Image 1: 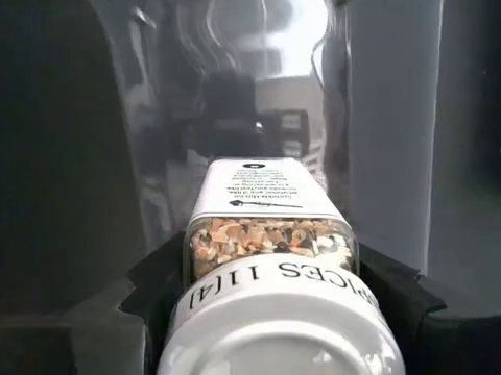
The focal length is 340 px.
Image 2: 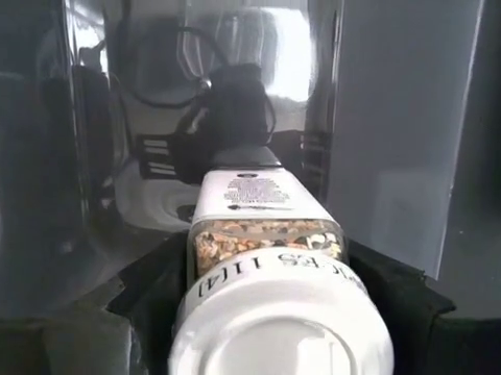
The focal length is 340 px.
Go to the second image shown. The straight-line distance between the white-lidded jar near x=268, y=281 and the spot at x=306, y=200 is 4.4 centimeters.
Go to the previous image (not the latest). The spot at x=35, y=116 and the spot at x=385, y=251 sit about 26.8 centimeters from each other.
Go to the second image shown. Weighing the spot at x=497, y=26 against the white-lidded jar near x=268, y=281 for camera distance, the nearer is the white-lidded jar near x=268, y=281.
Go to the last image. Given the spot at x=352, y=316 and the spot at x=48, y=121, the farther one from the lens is the spot at x=48, y=121.
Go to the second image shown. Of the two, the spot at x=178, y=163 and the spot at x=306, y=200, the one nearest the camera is the spot at x=306, y=200.
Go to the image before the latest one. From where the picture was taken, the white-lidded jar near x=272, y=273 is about 6.5 centimeters away.
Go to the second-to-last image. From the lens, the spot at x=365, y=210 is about 25.0 centimeters away.
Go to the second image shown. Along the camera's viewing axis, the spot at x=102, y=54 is 14.8 centimeters out.
